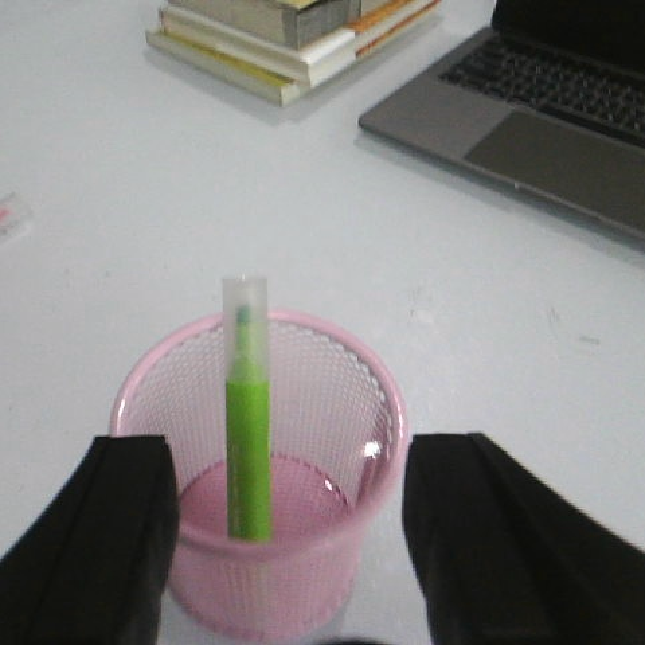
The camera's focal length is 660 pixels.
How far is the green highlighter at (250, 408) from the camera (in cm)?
18.4
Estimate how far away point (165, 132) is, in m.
0.48
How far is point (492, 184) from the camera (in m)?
0.44
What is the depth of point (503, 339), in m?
0.35
